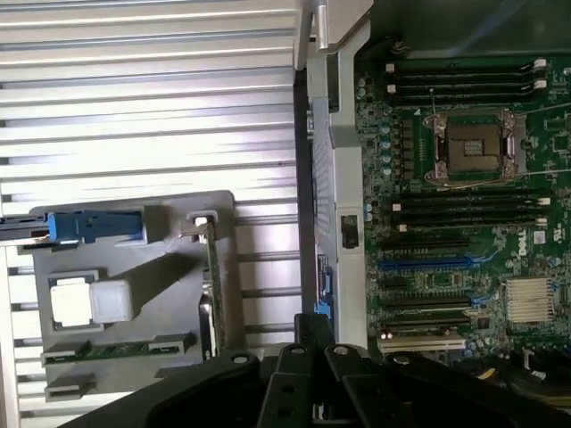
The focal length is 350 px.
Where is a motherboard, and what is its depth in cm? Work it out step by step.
Location: (465, 137)
Edge pixels: (462, 59), (470, 358)
Span in the image = sqrt((470 - 462)^2 + (358 - 59)^2) = 299 px
Physical span ≈ 30.3 cm
Distance from the camera = focal length * physical span / span in the image = 350 * 30.3 / 299 = 35.5 cm
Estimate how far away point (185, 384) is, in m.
0.088
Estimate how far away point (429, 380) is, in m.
0.091
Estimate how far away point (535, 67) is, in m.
0.336
